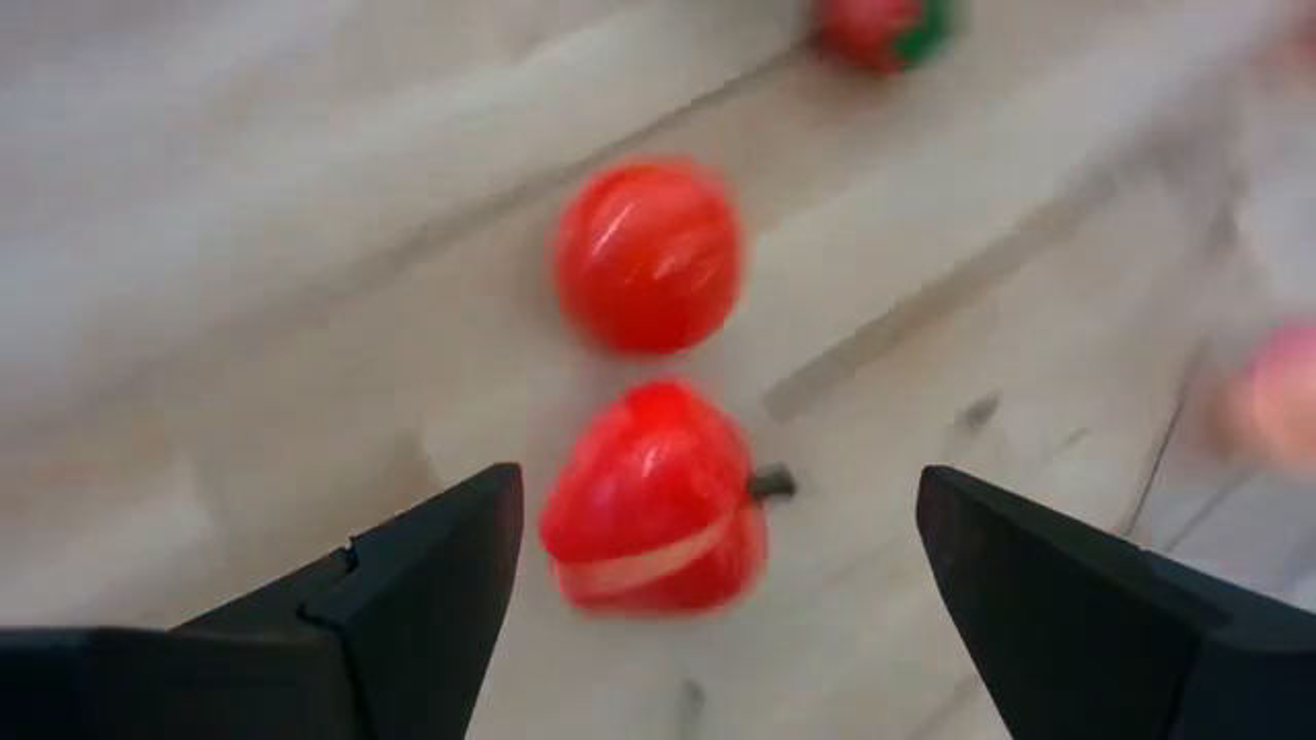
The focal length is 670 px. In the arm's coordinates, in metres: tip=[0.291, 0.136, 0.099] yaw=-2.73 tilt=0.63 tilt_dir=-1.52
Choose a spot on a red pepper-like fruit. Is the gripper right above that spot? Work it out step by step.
Red pepper-like fruit: pixel (656, 523)
Where the gripper would land: (661, 504)
Error right in the picture ≈ -0.001 m
Error up in the picture ≈ -0.004 m
Picture right, in the arm's axes = (cos(yaw), sin(yaw)) = (cos(-2.73), sin(-2.73)) = (-0.916, -0.400)
Picture up, in the arm's axes = (-sin(yaw), cos(yaw)) = (0.400, -0.916)
Move = error right * picture right + error up * picture up = -0.001 * (-0.916, -0.400) + (-0.004) * (0.400, -0.916) = (-0.001, 0.004) m
New position = tip + move = (0.291, 0.136) + (-0.001, 0.004) = (0.290, 0.140) m
Distance to move = sqrt((-0.001)^2 + 0.004^2) = 0.004 m
Lined up (within 0.02 m)? 0.004 < 0.02, so yes
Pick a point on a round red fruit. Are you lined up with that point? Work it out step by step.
Round red fruit: pixel (646, 255)
Where the gripper would land: (661, 504)
Error right in the picture ≈ -0.004 m
Error up in the picture ≈ 0.062 m
Picture right, in the arm's axes = (cos(yaw), sin(yaw)) = (cos(-2.73), sin(-2.73)) = (-0.916, -0.400)
Picture up, in the arm's axes = (-sin(yaw), cos(yaw)) = (0.400, -0.916)
Move = error right * picture right + error up * picture up = -0.004 * (-0.916, -0.400) + 0.062 * (0.400, -0.916) = (0.028, -0.055) m
New position = tip + move = (0.291, 0.136) + (0.028, -0.055) = (0.319, 0.081) m
Distance to move = sqrt(0.028^2 + (-0.055)^2) = 0.062 m
Lined up (within 0.02 m)? 0.062 >= 0.02, so no
